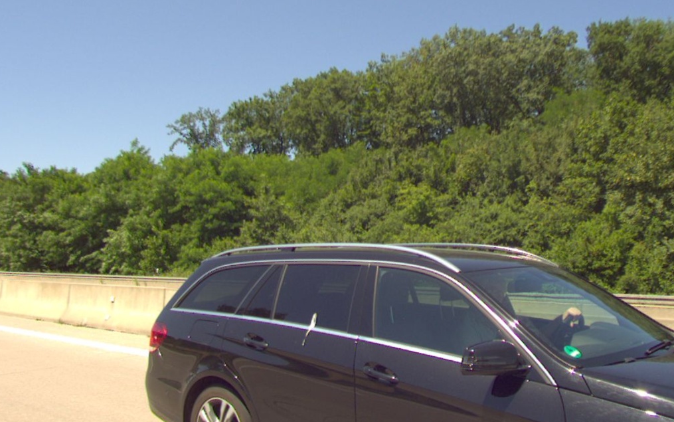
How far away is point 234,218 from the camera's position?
5702 centimetres

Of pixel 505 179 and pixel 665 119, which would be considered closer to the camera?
pixel 665 119

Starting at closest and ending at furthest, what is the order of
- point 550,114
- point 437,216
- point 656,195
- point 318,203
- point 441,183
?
point 656,195, point 437,216, point 441,183, point 318,203, point 550,114

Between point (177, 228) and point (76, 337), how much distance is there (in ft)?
144

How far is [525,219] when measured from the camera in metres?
34.1

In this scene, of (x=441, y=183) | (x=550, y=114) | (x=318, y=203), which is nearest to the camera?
(x=441, y=183)

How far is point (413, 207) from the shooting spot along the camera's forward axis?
36800 millimetres

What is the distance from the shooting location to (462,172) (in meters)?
40.4

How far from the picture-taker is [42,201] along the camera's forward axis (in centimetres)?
6459

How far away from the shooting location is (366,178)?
44145mm

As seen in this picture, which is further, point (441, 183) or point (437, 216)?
point (441, 183)

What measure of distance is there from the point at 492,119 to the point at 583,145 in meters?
39.9

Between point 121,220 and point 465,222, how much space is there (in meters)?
34.2

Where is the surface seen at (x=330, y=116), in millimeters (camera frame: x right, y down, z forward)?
(-740, -10878, 79823)

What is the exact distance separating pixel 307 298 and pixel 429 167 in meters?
38.2

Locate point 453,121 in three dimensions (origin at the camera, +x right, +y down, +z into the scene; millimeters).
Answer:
(12509, -9289, 71746)

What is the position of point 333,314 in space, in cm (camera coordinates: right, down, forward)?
(-3, 78, 512)

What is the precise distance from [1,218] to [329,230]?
4166cm

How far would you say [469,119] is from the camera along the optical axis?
71.2 metres

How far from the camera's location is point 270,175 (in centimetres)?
5789

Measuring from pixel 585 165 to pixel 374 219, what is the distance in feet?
42.6

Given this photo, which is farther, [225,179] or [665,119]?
[225,179]

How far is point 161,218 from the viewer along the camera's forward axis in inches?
2201
